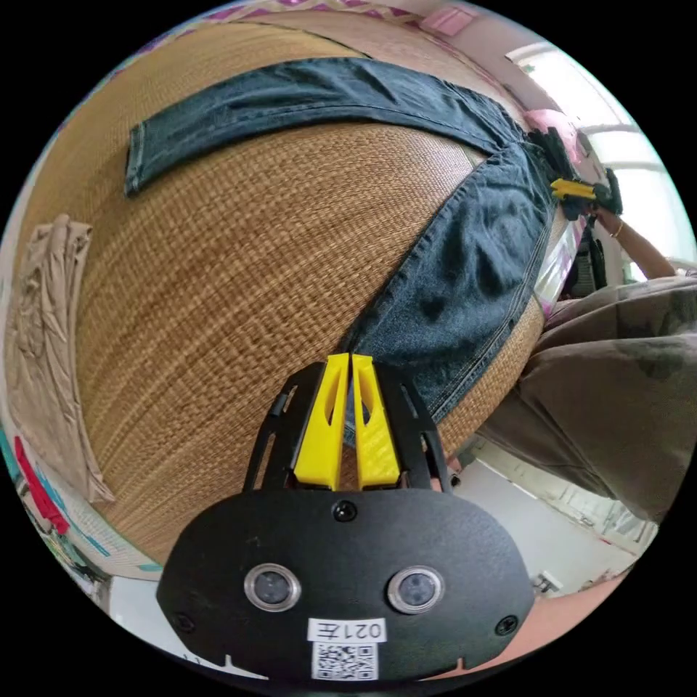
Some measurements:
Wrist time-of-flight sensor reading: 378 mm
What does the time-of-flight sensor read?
378 mm
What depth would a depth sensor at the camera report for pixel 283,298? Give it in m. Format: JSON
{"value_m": 0.201}
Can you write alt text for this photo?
A black and yellow gripper reaches over dark blue jeans spread on a woven mat, with a beige garment to the left.
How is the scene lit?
Daylight from a bright window
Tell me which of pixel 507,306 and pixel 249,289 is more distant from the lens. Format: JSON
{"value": "pixel 507,306"}
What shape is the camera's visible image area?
Roughly circular
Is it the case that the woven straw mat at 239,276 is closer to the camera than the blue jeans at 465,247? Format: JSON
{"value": true}
